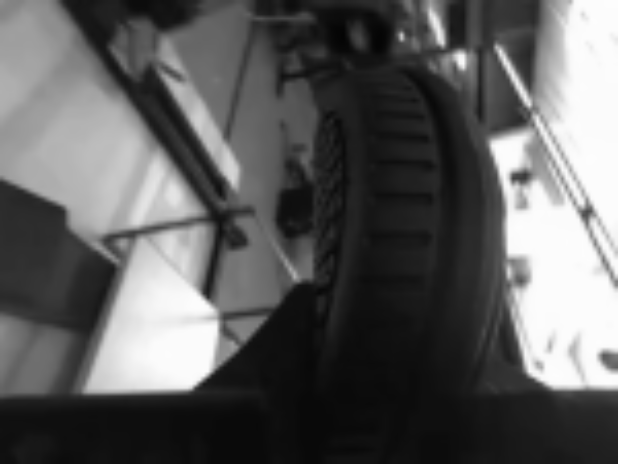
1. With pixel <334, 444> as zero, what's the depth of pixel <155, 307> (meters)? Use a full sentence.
The range offset of pixel <155, 307> beyond pixel <334, 444> is 0.39 m.
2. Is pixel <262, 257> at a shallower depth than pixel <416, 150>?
No.
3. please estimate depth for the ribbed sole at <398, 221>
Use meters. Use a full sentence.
The depth of the ribbed sole at <398, 221> is 0.06 m.
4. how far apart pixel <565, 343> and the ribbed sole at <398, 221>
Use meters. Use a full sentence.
A string stretched from pixel <565, 343> to the ribbed sole at <398, 221> would measure 5.14 m.
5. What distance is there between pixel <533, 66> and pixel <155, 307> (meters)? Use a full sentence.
The straight-line distance between pixel <533, 66> and pixel <155, 307> is 4.96 m.
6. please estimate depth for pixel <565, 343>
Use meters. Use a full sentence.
The depth of pixel <565, 343> is 4.30 m.
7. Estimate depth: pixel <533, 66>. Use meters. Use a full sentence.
Pixel <533, 66> has a depth from the camera of 4.32 m.
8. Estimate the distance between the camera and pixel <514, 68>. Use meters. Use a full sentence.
The photo places pixel <514, 68> at a depth of 4.40 m.
